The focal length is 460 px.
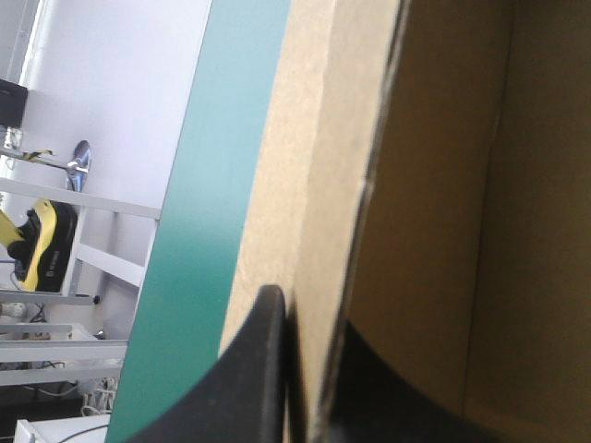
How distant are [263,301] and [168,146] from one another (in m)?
1.666

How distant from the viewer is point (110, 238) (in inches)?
72.56

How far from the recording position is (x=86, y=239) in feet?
6.500

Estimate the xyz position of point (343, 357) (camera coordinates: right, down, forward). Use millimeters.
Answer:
(9, 28, 81)

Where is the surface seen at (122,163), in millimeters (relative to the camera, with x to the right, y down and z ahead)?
(-704, -146, 1909)

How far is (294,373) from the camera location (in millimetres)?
86

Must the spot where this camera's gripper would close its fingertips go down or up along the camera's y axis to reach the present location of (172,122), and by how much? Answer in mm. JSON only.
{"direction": "up", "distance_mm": 318}

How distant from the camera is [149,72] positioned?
1906 millimetres

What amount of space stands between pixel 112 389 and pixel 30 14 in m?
2.760

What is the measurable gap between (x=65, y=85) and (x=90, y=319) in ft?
4.608

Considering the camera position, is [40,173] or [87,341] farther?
[40,173]

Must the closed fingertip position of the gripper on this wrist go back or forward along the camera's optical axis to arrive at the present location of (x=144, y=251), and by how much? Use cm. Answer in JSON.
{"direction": "forward", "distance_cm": 152.8}

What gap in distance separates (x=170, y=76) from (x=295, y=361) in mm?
1832

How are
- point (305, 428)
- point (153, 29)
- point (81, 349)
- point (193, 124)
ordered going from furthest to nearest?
point (153, 29)
point (81, 349)
point (193, 124)
point (305, 428)

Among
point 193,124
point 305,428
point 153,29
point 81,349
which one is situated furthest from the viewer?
point 153,29

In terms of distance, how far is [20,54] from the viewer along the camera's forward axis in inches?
121.47

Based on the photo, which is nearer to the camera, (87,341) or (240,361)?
(240,361)

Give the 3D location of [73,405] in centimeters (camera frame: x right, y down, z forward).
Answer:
(-69.7, 66.3, 147.5)

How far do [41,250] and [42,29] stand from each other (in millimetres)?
1824

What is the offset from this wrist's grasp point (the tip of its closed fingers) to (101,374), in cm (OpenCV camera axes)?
(-59.8, 51.9, 132.5)

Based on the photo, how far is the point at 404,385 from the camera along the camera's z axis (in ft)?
0.238

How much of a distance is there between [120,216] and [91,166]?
1.357ft

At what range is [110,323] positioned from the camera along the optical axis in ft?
5.462

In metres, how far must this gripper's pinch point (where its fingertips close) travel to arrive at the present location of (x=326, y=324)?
0.046

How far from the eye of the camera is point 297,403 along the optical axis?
0.261 feet

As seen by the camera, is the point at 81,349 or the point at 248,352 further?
the point at 81,349

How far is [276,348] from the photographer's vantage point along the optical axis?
3.35 inches
